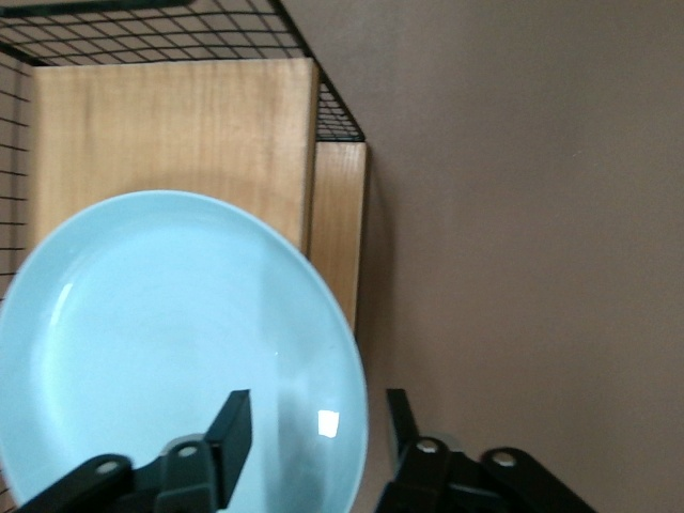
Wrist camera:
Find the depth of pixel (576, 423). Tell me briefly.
The range from the camera to pixel (576, 423) is 30.8 cm.
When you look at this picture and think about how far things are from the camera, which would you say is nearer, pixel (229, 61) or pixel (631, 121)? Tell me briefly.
Of pixel (229, 61) and pixel (631, 121), the shallower in depth is pixel (229, 61).
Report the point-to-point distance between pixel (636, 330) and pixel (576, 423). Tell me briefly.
The actual distance between pixel (636, 330) and pixel (576, 423) is close to 8.2 cm.
